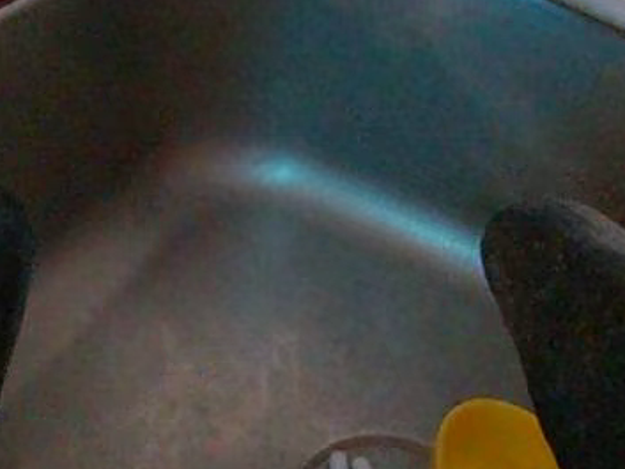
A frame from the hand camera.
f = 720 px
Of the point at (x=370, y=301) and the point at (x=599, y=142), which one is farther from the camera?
the point at (x=370, y=301)
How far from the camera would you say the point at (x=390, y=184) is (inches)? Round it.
14 in
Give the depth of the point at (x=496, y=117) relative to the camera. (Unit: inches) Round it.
12 in
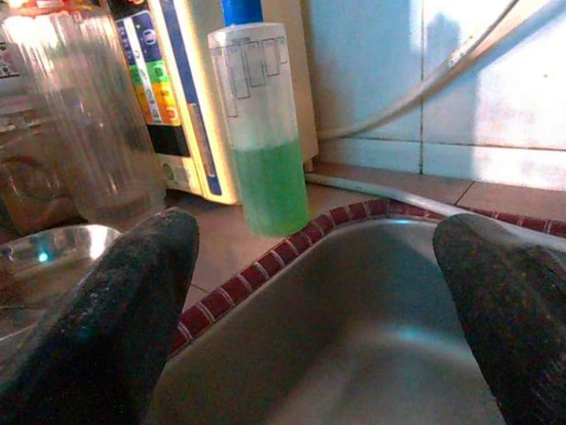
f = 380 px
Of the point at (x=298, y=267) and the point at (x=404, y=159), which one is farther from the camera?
the point at (x=404, y=159)
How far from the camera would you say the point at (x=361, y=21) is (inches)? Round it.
16 in
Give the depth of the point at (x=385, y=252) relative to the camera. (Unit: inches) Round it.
14 in
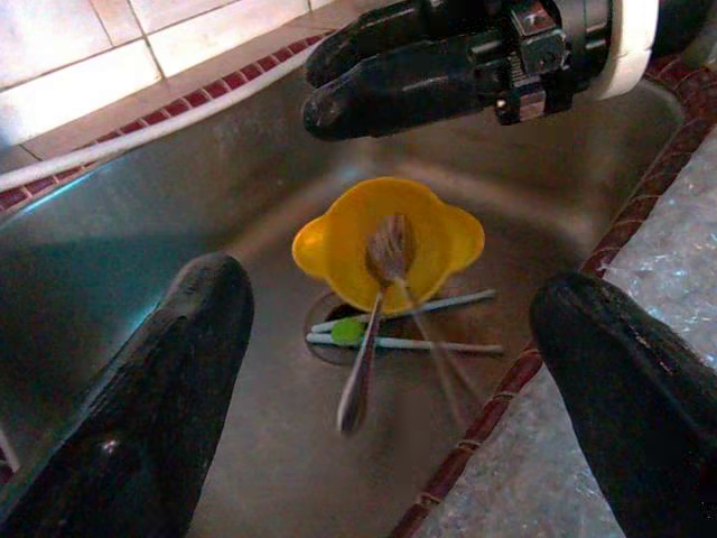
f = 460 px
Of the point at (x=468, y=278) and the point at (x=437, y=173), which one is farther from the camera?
the point at (x=437, y=173)
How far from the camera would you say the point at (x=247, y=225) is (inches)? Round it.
17 in
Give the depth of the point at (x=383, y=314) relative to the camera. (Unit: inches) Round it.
15 in
